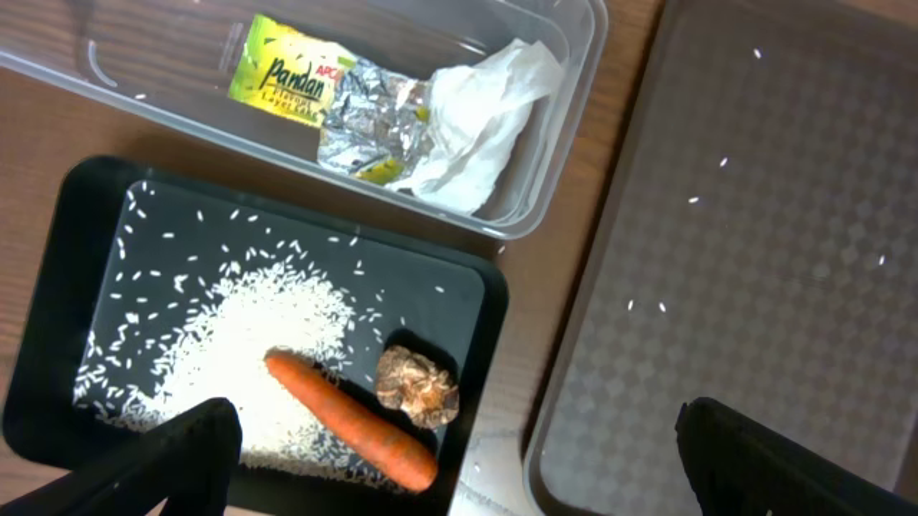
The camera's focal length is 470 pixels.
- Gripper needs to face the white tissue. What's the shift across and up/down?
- Aiming the tool tip at the white tissue without moving forward requires 1.4 cm to the right and 3.8 cm up.
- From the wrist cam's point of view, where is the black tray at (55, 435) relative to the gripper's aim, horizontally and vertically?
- The planar move that aligns the end effector with the black tray at (55, 435) is 25.8 cm to the left and 15.7 cm down.
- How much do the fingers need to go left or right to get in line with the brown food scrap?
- Taken left-right from the claw, the brown food scrap is located 3.0 cm to the left.
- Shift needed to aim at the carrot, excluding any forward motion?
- Centering the claw on the carrot means moving it 5.3 cm to the left and 16.8 cm down.
